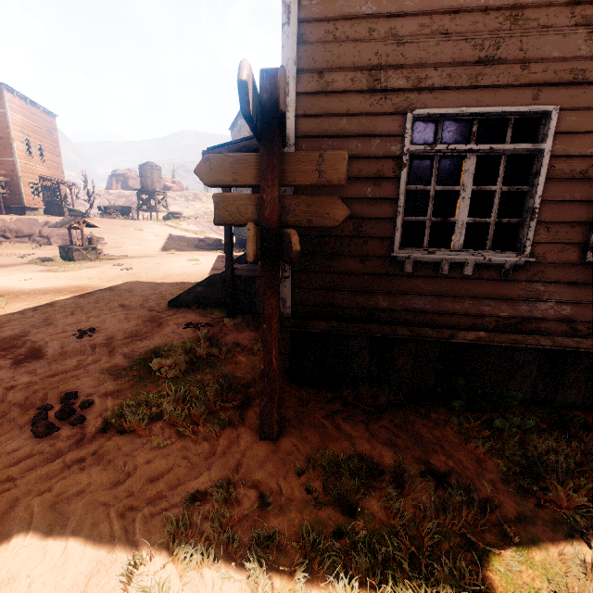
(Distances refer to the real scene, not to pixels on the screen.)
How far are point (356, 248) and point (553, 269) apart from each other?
2.14 metres

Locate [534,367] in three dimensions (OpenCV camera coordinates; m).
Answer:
(2.90, 0.87, 3.62)

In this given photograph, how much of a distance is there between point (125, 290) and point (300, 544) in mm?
9489

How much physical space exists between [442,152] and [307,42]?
1824mm

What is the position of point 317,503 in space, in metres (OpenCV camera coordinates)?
(0.16, 1.62, 2.31)

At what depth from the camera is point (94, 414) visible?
338cm

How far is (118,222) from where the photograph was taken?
1259 inches

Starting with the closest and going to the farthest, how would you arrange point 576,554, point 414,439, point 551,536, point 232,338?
point 576,554, point 551,536, point 414,439, point 232,338

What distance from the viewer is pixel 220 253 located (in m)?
21.7

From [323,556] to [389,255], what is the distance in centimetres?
279

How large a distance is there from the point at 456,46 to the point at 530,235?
2037 millimetres

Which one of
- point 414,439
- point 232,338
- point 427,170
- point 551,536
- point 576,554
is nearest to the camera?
point 576,554

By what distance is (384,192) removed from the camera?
10.8 ft

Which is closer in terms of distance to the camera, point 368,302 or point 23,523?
point 23,523

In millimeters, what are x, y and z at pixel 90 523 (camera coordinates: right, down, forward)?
(-1479, 1632, 2127)

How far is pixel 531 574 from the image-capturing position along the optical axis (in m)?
1.87

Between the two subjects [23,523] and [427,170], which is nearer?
[23,523]

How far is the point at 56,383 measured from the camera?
4.10 metres

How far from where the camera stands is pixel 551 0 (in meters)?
2.72

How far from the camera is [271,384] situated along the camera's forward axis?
2807 mm

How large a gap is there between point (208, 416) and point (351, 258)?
8.02 ft

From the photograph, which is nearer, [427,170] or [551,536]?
[551,536]

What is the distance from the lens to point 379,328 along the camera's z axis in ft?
11.7
